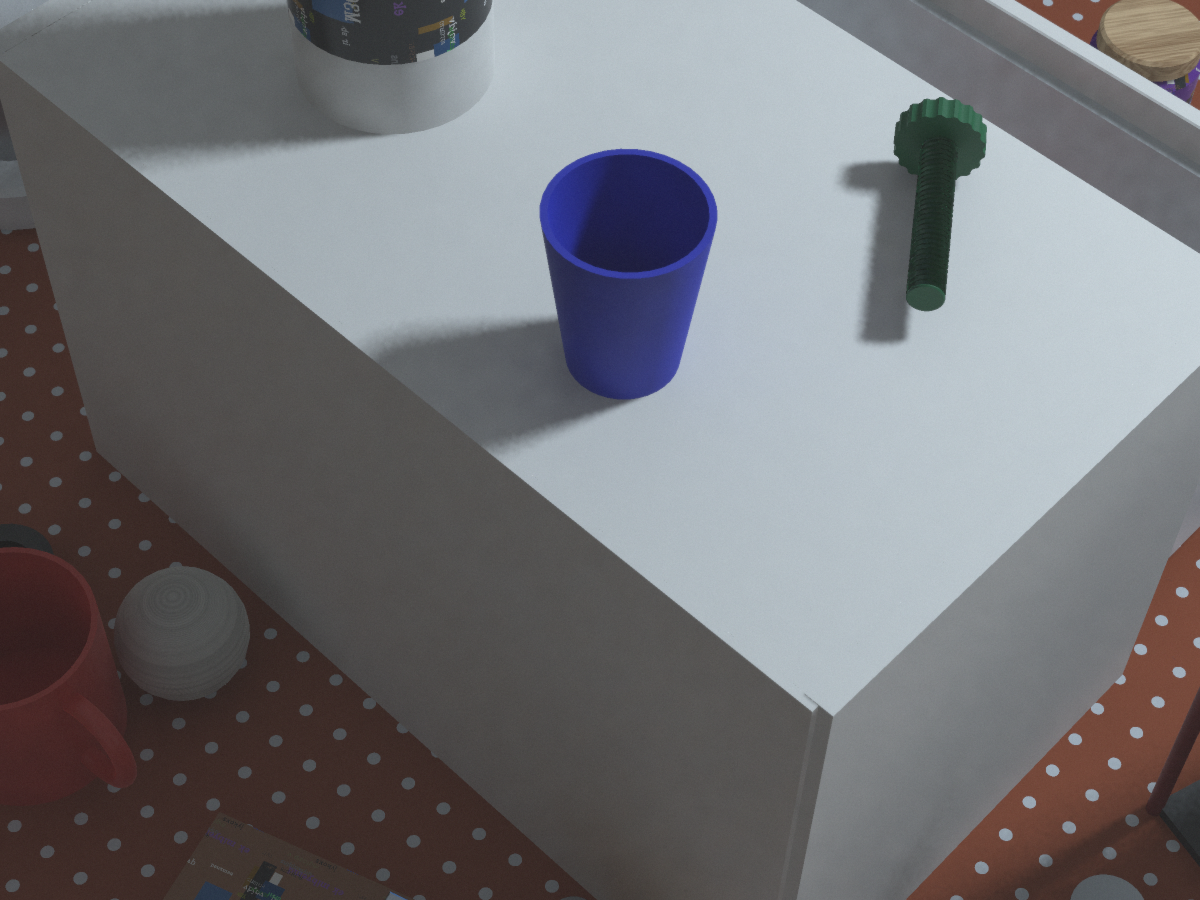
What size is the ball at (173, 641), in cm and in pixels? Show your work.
True span ≈ 6.5 cm
Edge pixels: (134, 681), (229, 585)
Span in the image = √((229 - 134)² + (681 - 585)²) = 135 px
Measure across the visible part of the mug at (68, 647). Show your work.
True span ≈ 11.6 cm
Edge pixels: (68, 563), (68, 795)
Span in the image = 795 - 563 = 232 px
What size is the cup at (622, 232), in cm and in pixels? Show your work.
True span ≈ 9.5 cm
Edge pixels: (582, 385), (645, 150)
Span in the image = √((645 - 582)² + (385 - 150)²) = 243 px
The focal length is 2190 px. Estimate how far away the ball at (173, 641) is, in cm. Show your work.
Distance = focal length · true span / span in the image = 2190 · 6.5 / 135 = 105.4 cm
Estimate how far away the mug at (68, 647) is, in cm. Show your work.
Distance = focal length · true span / span in the image = 2190 · 11.6 / 232 = 109.5 cm
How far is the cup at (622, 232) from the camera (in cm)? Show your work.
Distance = focal length · true span / span in the image = 2190 · 9.5 / 243 = 85.6 cm
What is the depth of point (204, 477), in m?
1.095
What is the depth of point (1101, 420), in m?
0.851
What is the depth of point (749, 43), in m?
0.978
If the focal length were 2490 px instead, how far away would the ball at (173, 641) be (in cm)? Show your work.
Distance = focal length · true span / span in the image = 2490 · 6.5 / 135 = 119.9 cm
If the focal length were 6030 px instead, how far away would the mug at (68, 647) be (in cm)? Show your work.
Distance = focal length · true span / span in the image = 6030 · 11.6 / 232 = 301.5 cm
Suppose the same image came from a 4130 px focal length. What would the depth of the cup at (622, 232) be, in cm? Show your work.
Distance = focal length · true span / span in the image = 4130 · 9.5 / 243 = 161.5 cm
